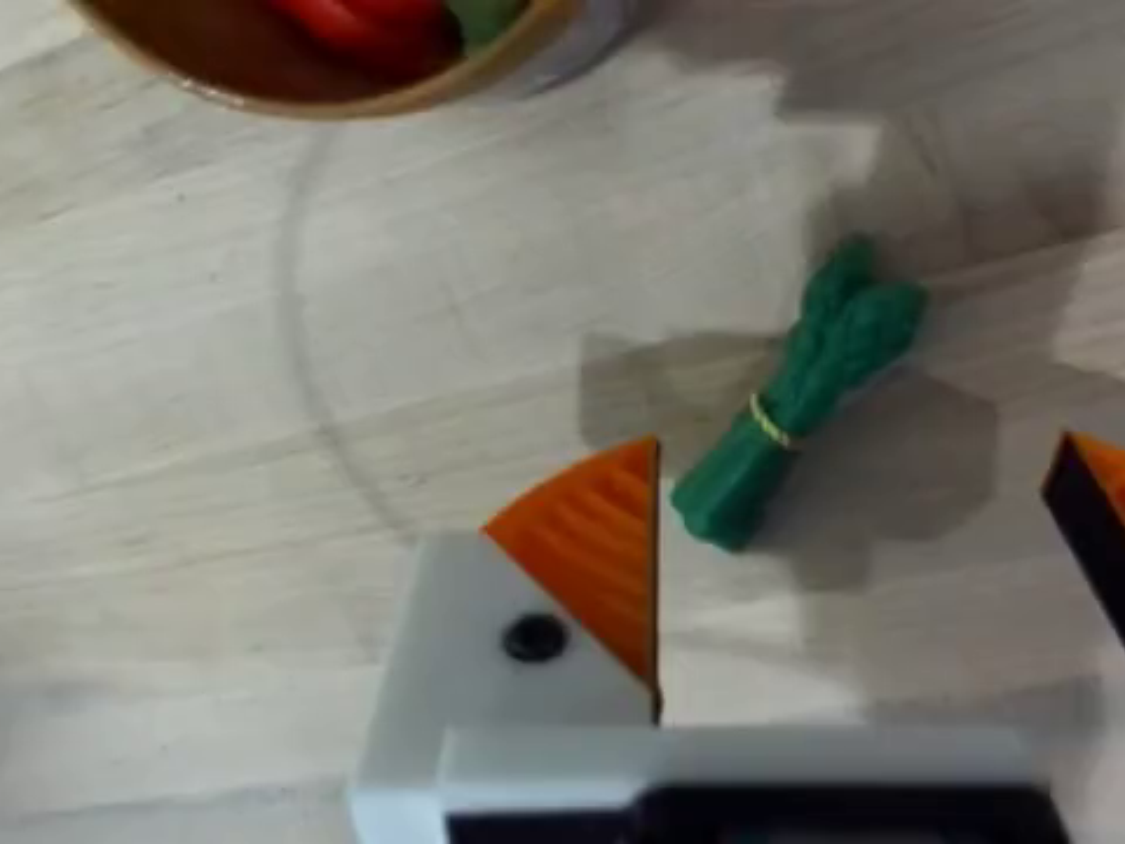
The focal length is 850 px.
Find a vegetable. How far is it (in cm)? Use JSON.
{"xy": [800, 392], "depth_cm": 23.7}
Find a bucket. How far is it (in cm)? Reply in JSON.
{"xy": [352, 48], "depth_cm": 20.8}
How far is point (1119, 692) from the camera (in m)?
0.272
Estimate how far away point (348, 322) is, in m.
0.282
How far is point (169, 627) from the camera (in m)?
0.336
